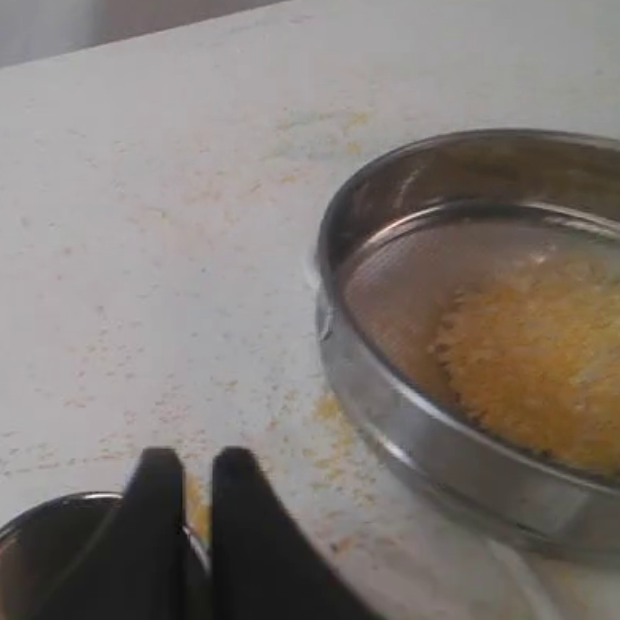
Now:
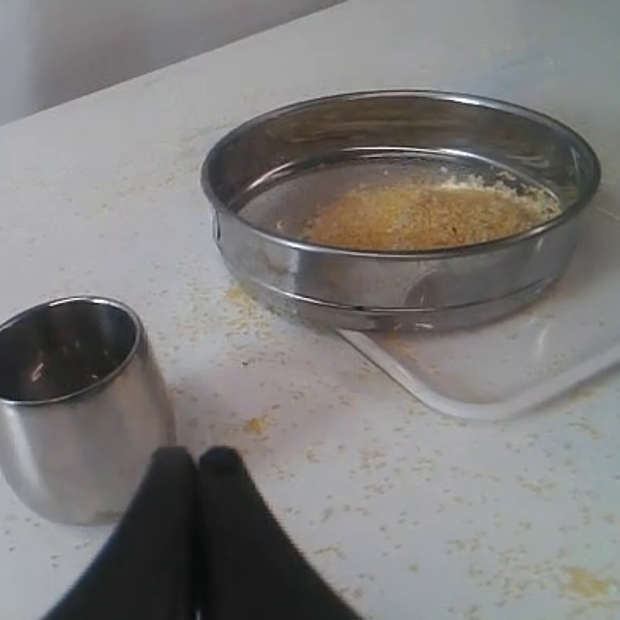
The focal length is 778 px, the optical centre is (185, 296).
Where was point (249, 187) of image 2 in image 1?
[368, 242]
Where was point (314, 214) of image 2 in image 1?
[454, 304]
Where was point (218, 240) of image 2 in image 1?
[322, 337]
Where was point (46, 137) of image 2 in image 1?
[103, 87]
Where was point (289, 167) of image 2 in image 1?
[427, 214]
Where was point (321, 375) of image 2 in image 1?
[447, 599]
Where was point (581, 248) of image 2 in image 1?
out of view
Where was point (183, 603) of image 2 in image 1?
on the gripper
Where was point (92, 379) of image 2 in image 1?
hidden
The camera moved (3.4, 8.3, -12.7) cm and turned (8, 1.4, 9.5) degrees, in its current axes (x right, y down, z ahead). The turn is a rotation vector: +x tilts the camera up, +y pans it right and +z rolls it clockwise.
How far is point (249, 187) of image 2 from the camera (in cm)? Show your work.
In image 1: (368, 242)
Lens distortion: small
Without the rotation = (368, 242) rotated by (-8, -1.4, -9.5) degrees = (345, 323)
Parallax in y = 323 - 187 = 136 px
Pixels from centre = 323 - 296 = 27 px
Depth = (focal length × move down - pixels from centre × move ahead) / parallax = (778 × 8.3 - 27 × (-12.7)) / 136 = (6457.4 - (-342.9)) / 136 = 6800.3 / 136 = 50.0 cm
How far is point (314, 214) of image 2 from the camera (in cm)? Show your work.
In image 1: (454, 304)
Lens distortion: small
Without the rotation = (454, 304) rotated by (-8, -1.4, -9.5) degrees = (441, 369)
Parallax in y = 369 - 214 = 155 px
Pixels from centre = 369 - 296 = 73 px
Depth = (focal length × move down - pixels from centre × move ahead) / parallax = (778 × 8.3 - 73 × (-12.7)) / 155 = (6457.4 - (-927.1)) / 155 = 7384.5 / 155 = 47.6 cm
